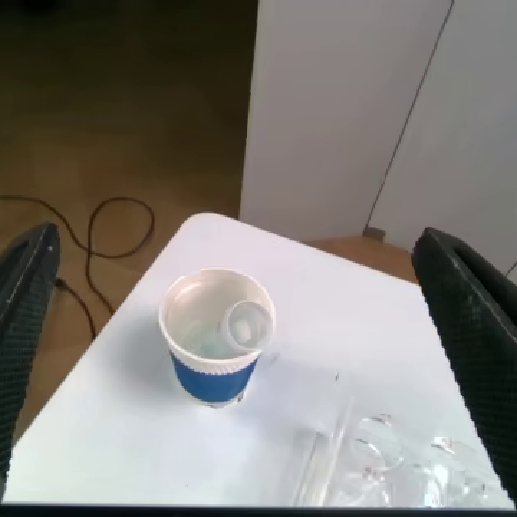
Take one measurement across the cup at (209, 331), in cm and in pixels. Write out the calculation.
Physical size ≈ 7.1 cm
Opposite edges: (161, 308), (258, 355)
Size in the image = √((258 − 161)² + (355 − 308)²) = 108 px
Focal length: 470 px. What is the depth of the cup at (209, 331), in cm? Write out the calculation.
Depth = focal length × physical size / size in the image = 470 × 7.1 / 108 = 30.9 cm
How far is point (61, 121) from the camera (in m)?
1.997
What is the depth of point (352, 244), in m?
1.455
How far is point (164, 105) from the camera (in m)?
2.045
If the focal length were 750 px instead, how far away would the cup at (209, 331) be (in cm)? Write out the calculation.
Depth = focal length × physical size / size in the image = 750 × 7.1 / 108 = 49.3 cm
